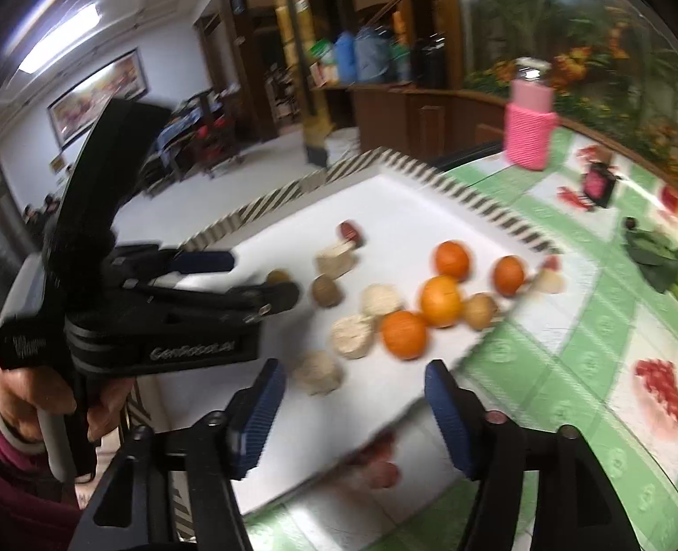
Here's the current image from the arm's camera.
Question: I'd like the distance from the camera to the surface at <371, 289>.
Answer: 19.0 cm

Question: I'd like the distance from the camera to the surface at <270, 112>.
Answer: 323.6 cm

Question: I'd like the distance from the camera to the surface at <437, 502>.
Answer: 10.4 cm

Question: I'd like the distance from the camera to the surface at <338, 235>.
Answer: 25.8 cm

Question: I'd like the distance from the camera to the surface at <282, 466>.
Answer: 13.1 cm

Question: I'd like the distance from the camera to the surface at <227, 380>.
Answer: 17.4 cm

